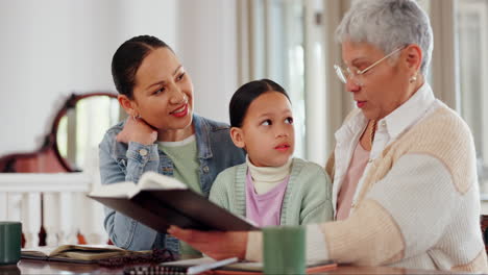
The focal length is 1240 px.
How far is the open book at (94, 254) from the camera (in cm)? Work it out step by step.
Edge pixels: (20, 253), (152, 253)
True size: about 25.5 cm
Apparent size = 152 - 20 = 132 px
Distance = focal length * true size / apparent size = 1240 * 25.5 / 132 = 239.5 cm
